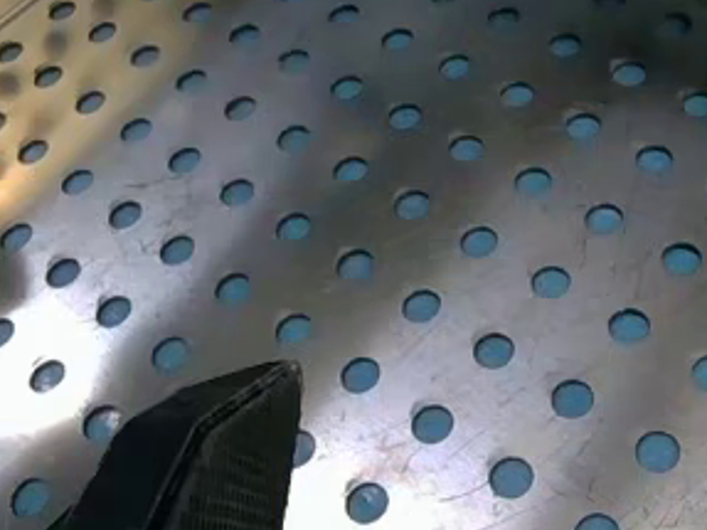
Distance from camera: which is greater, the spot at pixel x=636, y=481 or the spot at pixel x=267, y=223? The spot at pixel x=267, y=223
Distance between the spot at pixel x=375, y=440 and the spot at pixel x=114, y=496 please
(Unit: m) 0.075 m
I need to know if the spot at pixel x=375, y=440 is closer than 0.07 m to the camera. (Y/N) N
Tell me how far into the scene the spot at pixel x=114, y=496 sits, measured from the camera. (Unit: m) 0.074 m
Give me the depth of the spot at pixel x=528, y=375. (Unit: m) 0.144 m
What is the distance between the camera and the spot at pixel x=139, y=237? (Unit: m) 0.179 m
